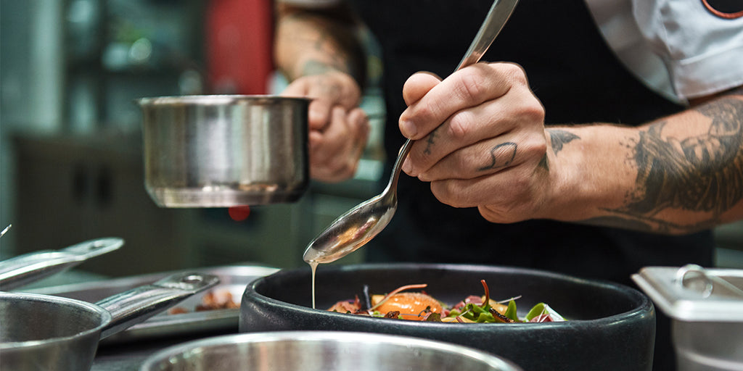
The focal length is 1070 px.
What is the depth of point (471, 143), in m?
0.735
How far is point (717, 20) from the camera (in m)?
0.854
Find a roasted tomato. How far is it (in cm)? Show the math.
Location: (408, 305)
Edges: (371, 303), (442, 309)
Apparent size = √((442 − 371)² + (309 − 303)²) = 71 px
Real size ≈ 5.0 cm
Depth = focal length × real size / apparent size = 1070 × 5.0 / 71 = 75.4 cm
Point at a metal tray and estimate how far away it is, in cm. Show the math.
Location: (165, 319)
Edges: (29, 290), (276, 270)
Apparent size = √((276 − 29)² + (290 − 270)²) = 248 px
Real size ≈ 19.7 cm
Depth = focal length × real size / apparent size = 1070 × 19.7 / 248 = 85.0 cm
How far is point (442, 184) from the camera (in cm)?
76.6
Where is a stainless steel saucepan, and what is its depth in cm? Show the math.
Location: (224, 150)
Edges: (144, 150), (306, 150)
Apparent size = 306 − 144 = 162 px
Real size ≈ 13.3 cm
Depth = focal length × real size / apparent size = 1070 × 13.3 / 162 = 87.8 cm
